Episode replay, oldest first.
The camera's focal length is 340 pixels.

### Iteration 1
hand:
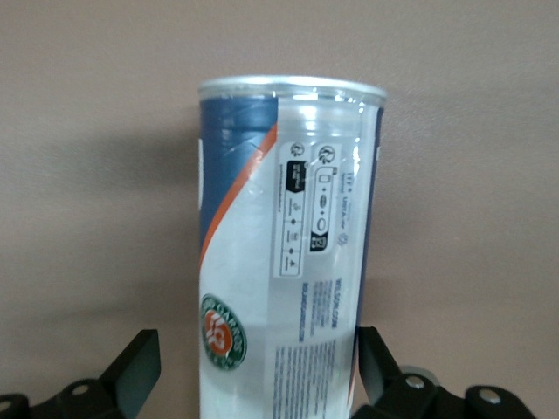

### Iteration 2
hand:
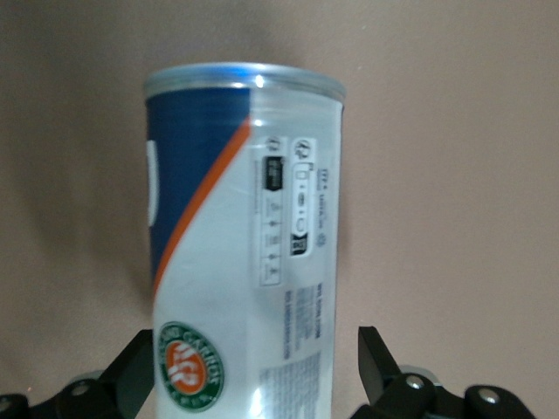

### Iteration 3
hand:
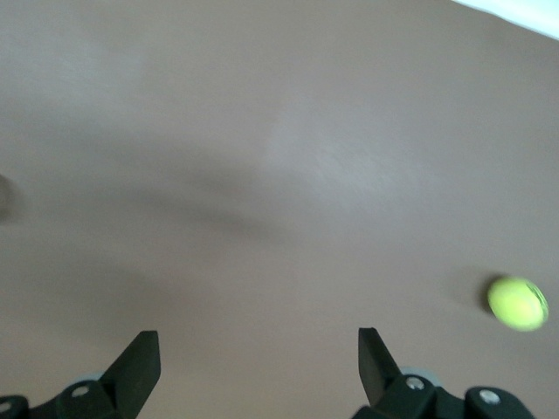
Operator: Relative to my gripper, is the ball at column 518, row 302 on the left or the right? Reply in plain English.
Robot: Relative to the end effector, the ball at column 518, row 302 falls on the right.
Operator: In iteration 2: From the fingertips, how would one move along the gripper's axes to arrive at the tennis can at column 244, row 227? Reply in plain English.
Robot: The three-part move needed to put the fingertips on the tennis can at column 244, row 227 is 0.1 centimetres left, 6.2 centimetres up and 5.6 centimetres back.
